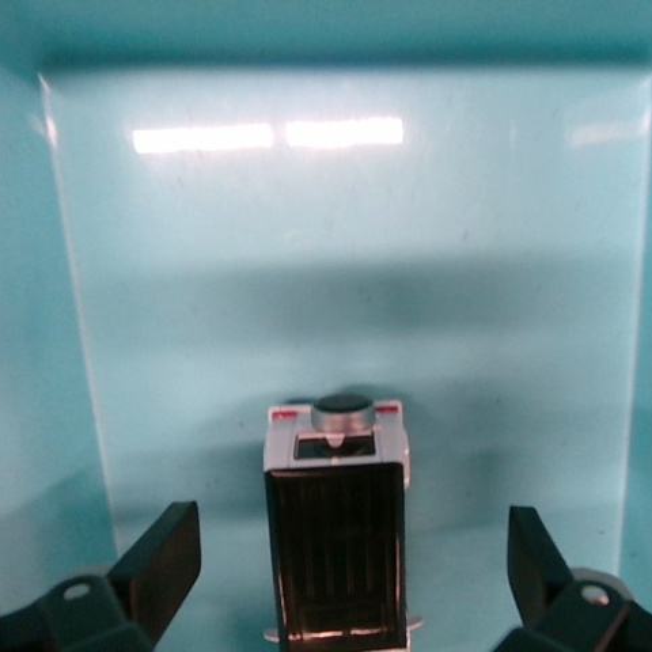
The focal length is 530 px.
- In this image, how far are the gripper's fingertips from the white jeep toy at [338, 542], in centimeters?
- 0.9 cm
